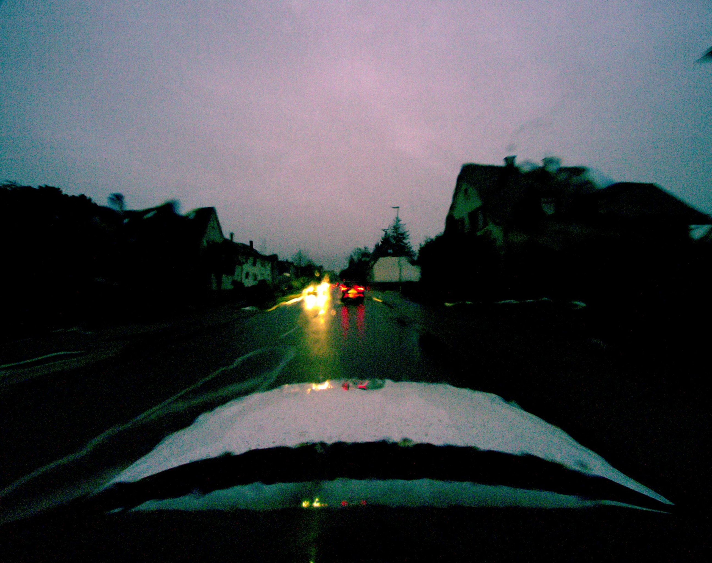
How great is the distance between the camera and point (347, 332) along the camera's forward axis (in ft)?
26.8

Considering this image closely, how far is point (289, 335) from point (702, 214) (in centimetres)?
2968

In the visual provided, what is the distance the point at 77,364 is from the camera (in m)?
5.87

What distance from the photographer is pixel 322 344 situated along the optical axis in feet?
22.8

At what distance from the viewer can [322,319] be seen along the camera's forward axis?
11271 millimetres

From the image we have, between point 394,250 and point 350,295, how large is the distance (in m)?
45.6

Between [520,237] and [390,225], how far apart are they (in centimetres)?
1136

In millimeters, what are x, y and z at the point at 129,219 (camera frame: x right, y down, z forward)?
(-22827, -5881, 26304)

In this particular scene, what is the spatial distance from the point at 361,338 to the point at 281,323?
4.30m

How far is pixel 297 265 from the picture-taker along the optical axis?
69095mm

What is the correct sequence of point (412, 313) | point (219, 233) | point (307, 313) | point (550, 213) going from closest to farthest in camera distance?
1. point (412, 313)
2. point (307, 313)
3. point (550, 213)
4. point (219, 233)

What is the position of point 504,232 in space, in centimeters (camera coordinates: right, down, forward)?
(905, -297, 1677)

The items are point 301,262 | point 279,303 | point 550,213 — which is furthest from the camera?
point 301,262

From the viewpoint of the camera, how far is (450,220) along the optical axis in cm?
2136

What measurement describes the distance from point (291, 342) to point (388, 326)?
11.5 ft

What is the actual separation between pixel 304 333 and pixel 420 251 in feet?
34.7

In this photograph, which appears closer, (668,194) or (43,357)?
(43,357)

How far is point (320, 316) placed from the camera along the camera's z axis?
41.3 feet

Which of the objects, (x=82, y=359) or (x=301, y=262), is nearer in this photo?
(x=82, y=359)

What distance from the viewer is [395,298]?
72.2 ft

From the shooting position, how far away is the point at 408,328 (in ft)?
28.1

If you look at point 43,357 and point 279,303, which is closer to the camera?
point 43,357

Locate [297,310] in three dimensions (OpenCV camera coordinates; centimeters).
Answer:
(-369, 176, 1534)
